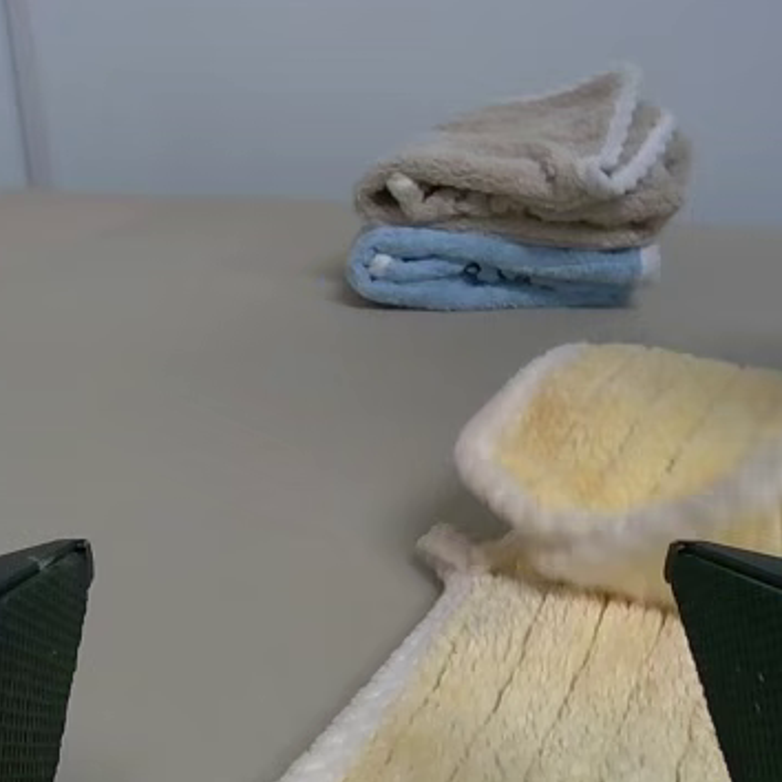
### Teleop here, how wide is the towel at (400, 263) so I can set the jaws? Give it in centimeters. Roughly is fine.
4

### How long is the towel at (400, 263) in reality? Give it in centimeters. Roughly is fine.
15

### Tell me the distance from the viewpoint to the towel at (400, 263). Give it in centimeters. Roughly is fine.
46

